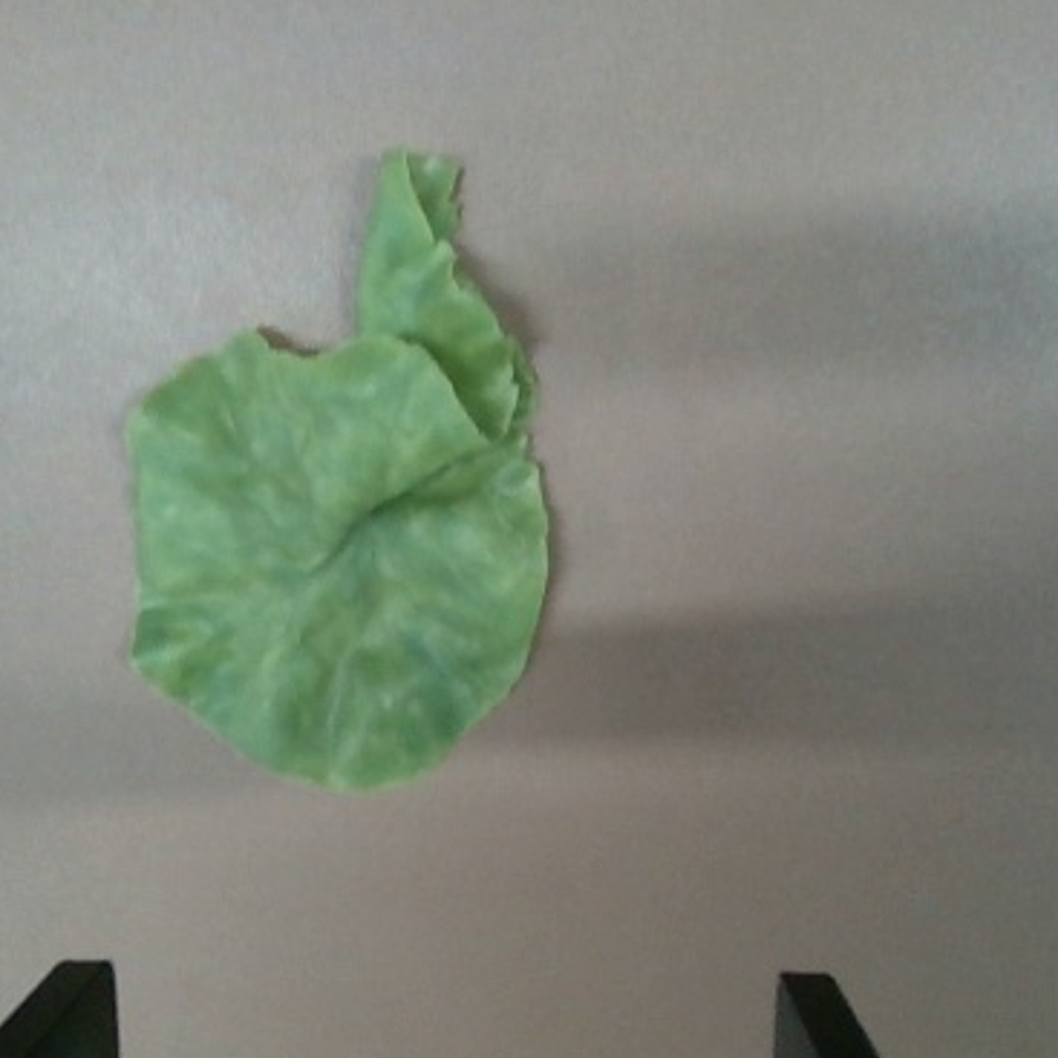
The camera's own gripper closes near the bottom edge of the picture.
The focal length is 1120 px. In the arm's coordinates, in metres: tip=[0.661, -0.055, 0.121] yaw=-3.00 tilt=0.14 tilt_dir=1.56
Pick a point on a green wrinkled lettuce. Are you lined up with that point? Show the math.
Green wrinkled lettuce: at (341, 511)
Going straight down, the gripper lands at: (489, 731)
Offset right in the picture ≈ -0.032 m
Offset up in the picture ≈ 0.060 m
Picture right, in the arm's axes = (cos(yaw), sin(yaw)) = (cos(-3.00), sin(-3.00)) = (-0.990, -0.141)
Picture up, in the arm's axes = (-sin(yaw), cos(yaw)) = (0.141, -0.990)
Move = offset right × picture right + offset up × picture up = -0.032 × (-0.990, -0.141) + 0.060 × (0.141, -0.990) = (0.040, -0.055) m
Target = tip + move = (0.661, -0.055) + (0.040, -0.055) = (0.701, -0.110) m
Length of the move = √(0.040² + (-0.055)²) = 0.068 m
Lined up (within 0.02 m)? 0.068 ≥ 0.02, so no
